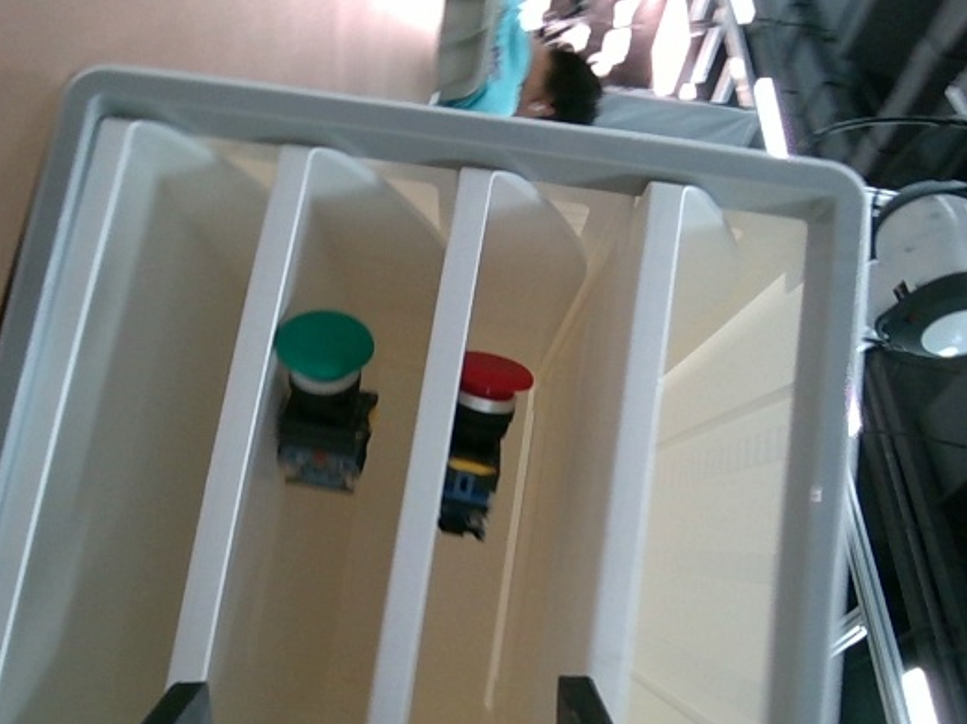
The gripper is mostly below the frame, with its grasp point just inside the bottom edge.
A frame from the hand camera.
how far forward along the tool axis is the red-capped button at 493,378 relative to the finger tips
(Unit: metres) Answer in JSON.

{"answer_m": 0.135}

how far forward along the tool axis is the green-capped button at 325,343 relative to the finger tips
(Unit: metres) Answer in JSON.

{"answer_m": 0.126}

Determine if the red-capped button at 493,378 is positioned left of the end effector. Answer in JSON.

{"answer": false}

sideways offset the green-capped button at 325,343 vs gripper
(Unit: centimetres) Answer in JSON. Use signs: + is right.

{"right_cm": -3.2}

